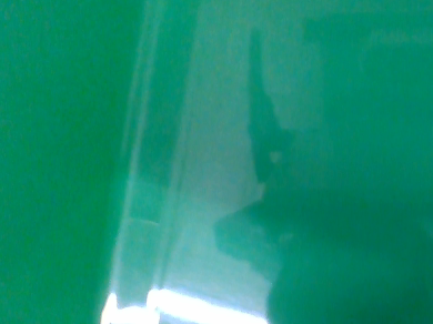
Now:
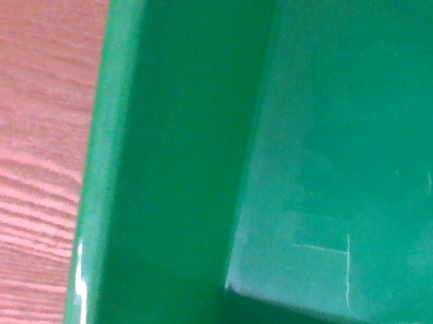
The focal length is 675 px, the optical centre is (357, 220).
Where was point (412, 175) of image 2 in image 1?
out of view
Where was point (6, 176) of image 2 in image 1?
out of view
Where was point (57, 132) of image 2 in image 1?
out of view
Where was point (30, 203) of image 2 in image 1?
out of view
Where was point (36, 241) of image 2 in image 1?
out of view
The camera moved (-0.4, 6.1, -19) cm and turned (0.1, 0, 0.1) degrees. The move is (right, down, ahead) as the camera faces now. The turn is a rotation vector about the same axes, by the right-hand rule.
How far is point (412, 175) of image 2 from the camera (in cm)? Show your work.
Match in image 1: out of view, so can't triangulate
Depth by eye ≈ 23.6 cm
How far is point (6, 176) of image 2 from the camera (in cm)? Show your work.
Match in image 1: out of view, so can't triangulate
Depth by eye ≈ 24.0 cm
